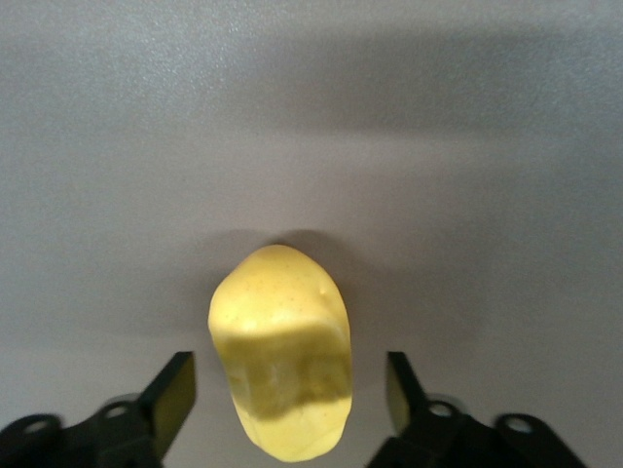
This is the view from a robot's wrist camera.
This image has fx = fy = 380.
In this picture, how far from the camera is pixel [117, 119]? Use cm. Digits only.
15.1
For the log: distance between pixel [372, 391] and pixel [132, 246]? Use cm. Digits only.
14.2
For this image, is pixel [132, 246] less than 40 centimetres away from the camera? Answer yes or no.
Yes
